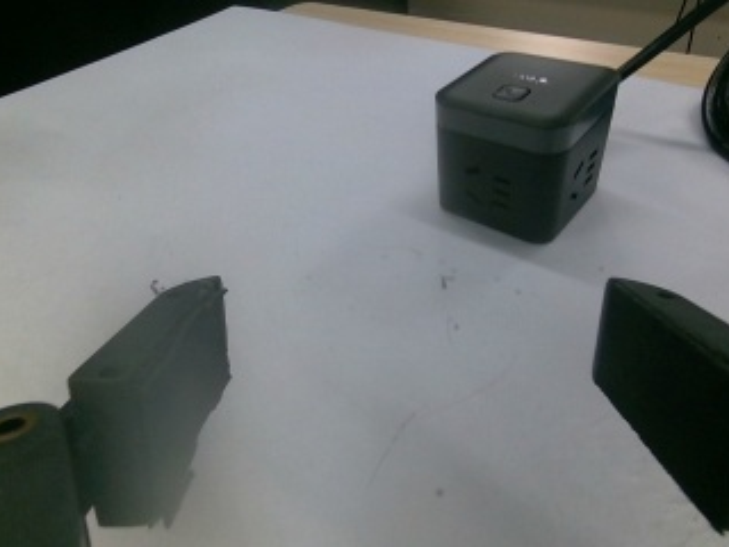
In the real world, how wide is the black cube-shaped power adapter (mm)? A rough figure will do.
Answer:
72 millimetres
What's the camera's distance to the black cube-shaped power adapter (mm)? A rough figure will do.
Answer:
187 millimetres
